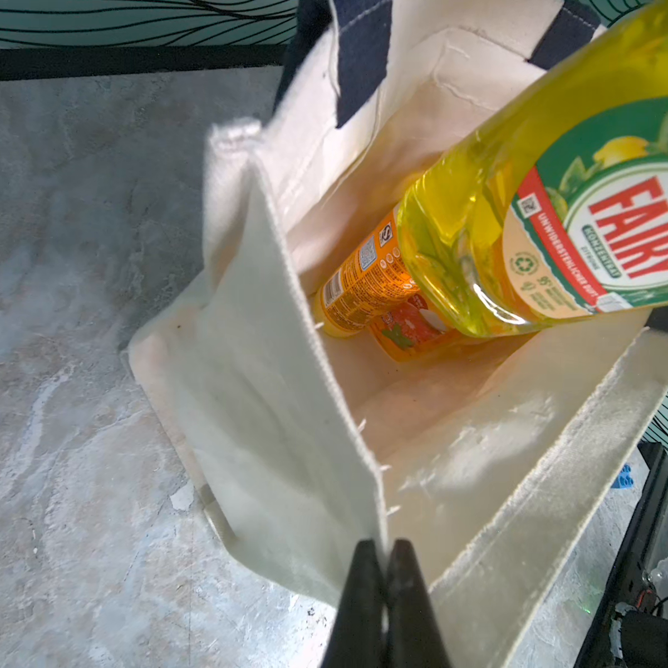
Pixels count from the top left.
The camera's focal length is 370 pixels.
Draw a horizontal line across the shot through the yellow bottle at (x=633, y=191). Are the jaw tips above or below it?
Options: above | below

below

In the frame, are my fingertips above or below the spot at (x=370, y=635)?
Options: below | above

above

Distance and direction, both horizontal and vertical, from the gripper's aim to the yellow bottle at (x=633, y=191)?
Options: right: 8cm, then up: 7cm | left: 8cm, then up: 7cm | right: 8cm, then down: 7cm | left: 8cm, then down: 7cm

right: 8cm, then up: 7cm

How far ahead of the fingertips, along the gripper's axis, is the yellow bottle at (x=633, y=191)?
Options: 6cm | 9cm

6cm

